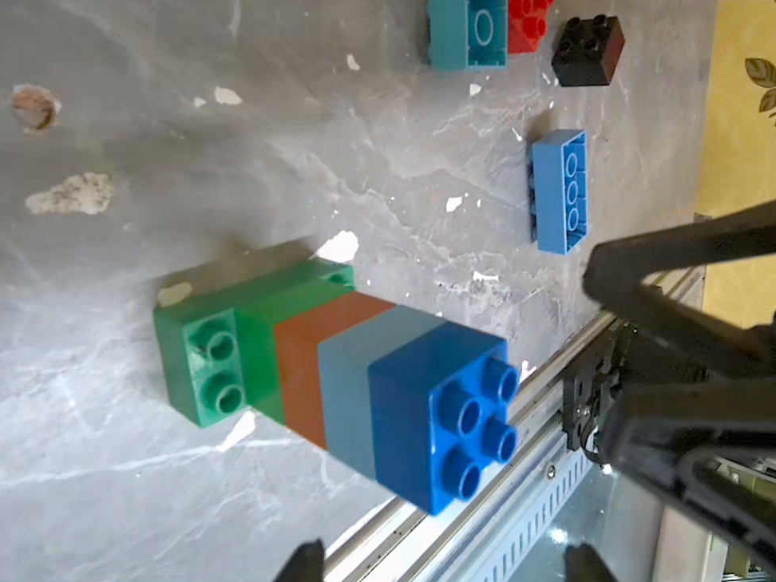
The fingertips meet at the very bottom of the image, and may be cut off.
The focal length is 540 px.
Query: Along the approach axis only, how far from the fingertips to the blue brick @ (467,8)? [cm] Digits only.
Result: 17.4
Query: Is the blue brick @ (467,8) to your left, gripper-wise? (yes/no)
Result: no
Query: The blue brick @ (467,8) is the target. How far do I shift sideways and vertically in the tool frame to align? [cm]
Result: right 1.2; up 7.9
